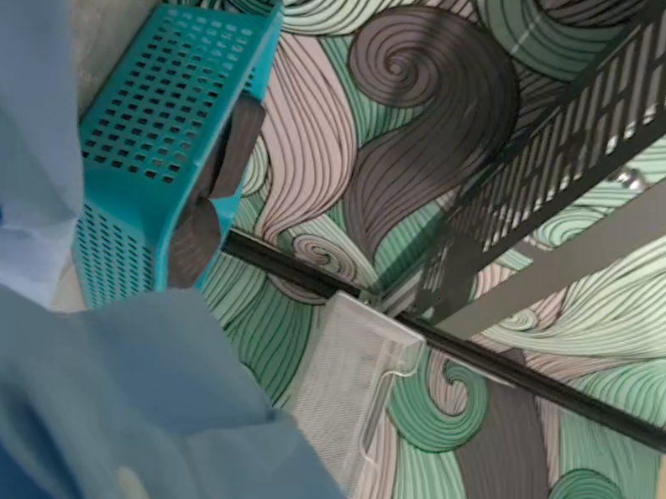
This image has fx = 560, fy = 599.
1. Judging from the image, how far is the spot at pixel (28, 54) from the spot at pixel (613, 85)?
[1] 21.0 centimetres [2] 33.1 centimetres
2
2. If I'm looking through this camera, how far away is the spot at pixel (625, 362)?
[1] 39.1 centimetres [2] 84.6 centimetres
2
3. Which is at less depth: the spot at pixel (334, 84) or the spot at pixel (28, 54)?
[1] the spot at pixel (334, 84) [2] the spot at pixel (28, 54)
2
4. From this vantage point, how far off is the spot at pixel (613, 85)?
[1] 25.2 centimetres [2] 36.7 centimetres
2
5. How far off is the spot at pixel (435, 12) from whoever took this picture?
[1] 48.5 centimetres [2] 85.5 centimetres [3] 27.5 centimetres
1
